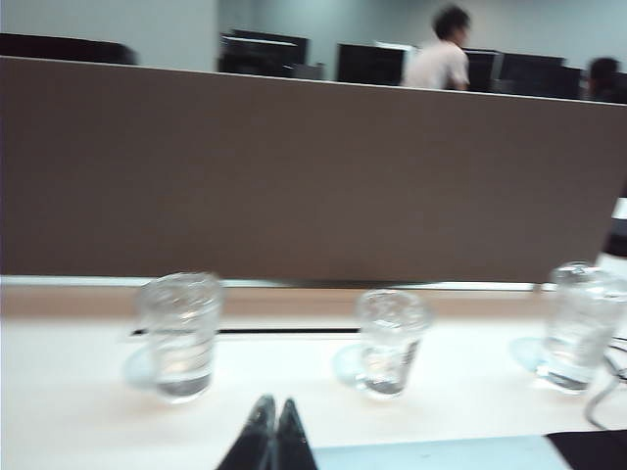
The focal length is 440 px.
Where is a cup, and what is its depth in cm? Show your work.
Position in the image: (179, 305)
Endpoints: (175, 275), (199, 393)
Apparent span = sqrt((199 - 175)^2 + (393 - 275)^2) = 120 px
Physical span: about 14.0 cm
Distance from the camera = focal length * physical span / apparent span = 440 * 14.0 / 120 = 51.3 cm
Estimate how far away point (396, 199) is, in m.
0.719
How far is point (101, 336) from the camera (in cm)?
61.1
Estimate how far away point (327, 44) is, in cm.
447.4
